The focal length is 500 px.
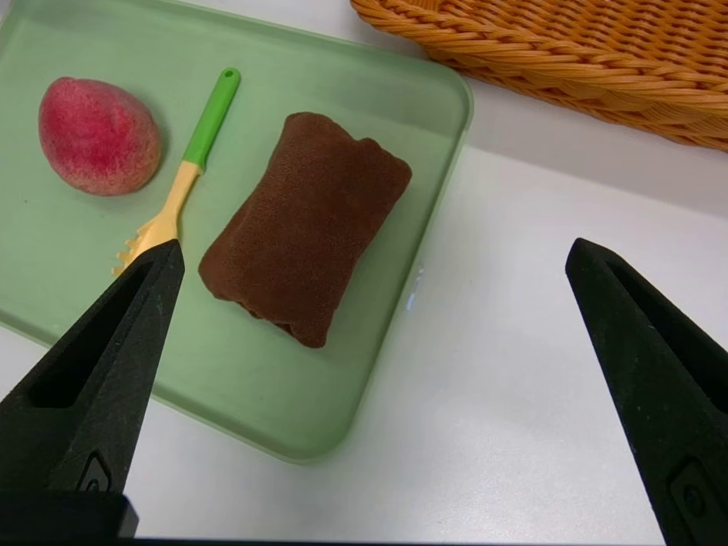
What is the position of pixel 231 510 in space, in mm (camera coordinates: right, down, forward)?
(-80, 144, 296)

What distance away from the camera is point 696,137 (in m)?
0.31

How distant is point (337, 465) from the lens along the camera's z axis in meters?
0.30

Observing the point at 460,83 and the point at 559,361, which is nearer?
the point at 559,361

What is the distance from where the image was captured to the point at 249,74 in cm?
36.2

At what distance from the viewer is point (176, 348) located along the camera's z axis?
0.32 meters

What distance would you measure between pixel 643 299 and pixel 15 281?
39.4 centimetres

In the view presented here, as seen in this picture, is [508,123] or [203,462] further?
[508,123]

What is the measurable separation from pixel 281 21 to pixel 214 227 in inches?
6.52

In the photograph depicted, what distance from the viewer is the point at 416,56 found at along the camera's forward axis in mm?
350

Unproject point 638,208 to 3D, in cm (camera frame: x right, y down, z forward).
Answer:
(16.5, -3.9, 31.3)

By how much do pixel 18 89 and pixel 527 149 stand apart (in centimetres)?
39.3

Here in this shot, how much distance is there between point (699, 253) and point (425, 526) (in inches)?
8.83

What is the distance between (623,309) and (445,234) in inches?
8.98

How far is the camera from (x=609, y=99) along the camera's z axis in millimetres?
300

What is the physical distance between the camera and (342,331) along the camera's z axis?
31.3 cm

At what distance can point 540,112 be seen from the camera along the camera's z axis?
335 millimetres

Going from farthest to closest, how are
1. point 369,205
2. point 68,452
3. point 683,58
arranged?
point 683,58
point 369,205
point 68,452

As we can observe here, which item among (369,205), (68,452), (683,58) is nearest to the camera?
(68,452)

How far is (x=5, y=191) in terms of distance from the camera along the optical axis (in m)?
0.36

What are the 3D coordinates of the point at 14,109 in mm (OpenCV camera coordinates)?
(-280, -131, 379)

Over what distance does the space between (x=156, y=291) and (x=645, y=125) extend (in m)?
0.32
